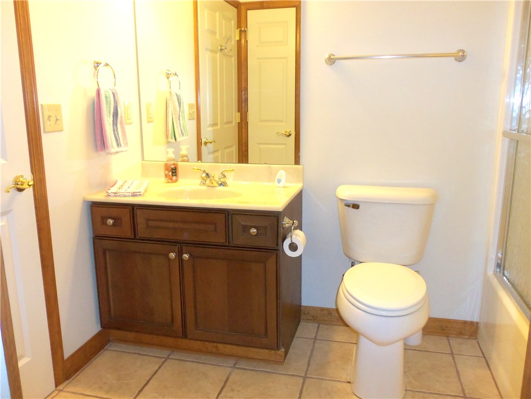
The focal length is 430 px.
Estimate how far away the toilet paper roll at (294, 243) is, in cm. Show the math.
Edges: (295, 229), (295, 257)
Physical size ≈ 12.4 cm
Size in pixels = 257 - 229 = 28 px
Distance from the camera = focal length × physical size / size in pixels = 430 × 12.4 / 28 = 190.4 cm
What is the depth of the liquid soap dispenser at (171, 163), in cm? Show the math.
Edges: (170, 148), (171, 183)
Physical size ≈ 19.1 cm
Size in pixels = √((171 - 170)² + (183 - 148)²) = 35 px
Distance from the camera = focal length × physical size / size in pixels = 430 × 19.1 / 35 = 234.7 cm
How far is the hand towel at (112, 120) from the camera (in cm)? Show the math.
Edges: (105, 88), (113, 153)
Physical size ≈ 31.7 cm
Size in pixels = √((113 - 105)² + (153 - 88)²) = 65 px
Distance from the camera = focal length × physical size / size in pixels = 430 × 31.7 / 65 = 209.7 cm
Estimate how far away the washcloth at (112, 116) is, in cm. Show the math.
Edges: (107, 88), (112, 153)
Physical size ≈ 31.6 cm
Size in pixels = √((112 - 107)² + (153 - 88)²) = 65 px
Distance from the camera = focal length × physical size / size in pixels = 430 × 31.6 / 65 = 209.0 cm
